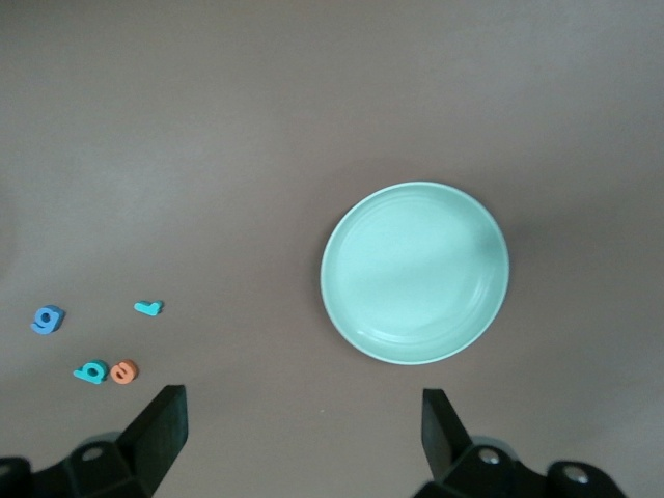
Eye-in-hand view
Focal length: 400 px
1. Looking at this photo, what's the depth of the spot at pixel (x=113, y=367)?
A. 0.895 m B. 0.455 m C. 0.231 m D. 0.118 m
B
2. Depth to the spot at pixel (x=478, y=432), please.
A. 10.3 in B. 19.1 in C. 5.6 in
B
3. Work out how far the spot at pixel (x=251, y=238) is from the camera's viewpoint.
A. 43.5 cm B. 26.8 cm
A
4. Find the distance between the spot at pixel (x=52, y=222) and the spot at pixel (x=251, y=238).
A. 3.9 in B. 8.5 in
B
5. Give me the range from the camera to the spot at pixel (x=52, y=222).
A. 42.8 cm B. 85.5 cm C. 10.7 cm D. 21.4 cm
A
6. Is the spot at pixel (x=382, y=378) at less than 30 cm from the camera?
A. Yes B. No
B
